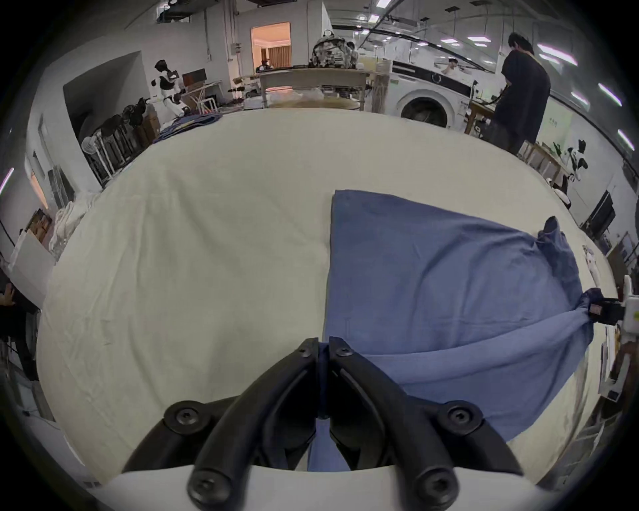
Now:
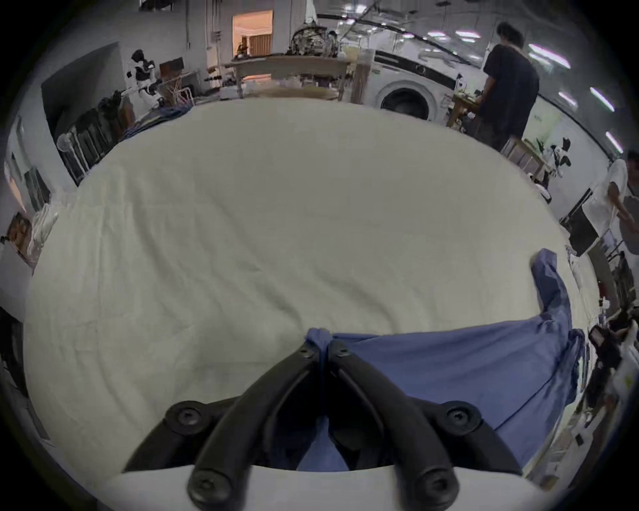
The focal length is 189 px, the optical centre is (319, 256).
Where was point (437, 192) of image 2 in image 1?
[456, 191]
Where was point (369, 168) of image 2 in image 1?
[393, 169]
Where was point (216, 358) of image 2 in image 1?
[254, 325]
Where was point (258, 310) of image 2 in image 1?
[297, 282]
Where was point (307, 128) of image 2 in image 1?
[334, 135]
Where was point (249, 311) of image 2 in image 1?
[288, 283]
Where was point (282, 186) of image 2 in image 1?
[316, 182]
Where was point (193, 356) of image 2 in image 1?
[230, 324]
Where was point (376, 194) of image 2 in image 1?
[400, 191]
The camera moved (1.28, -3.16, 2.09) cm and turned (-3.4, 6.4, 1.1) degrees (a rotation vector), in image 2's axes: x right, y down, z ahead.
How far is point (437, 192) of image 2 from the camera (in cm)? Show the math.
In image 1: (456, 191)
Lens distortion: too large to triangulate
Depth: about 28.3 cm
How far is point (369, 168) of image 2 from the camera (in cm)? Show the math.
In image 1: (393, 169)
Lens distortion: too large to triangulate
Depth: about 28.6 cm
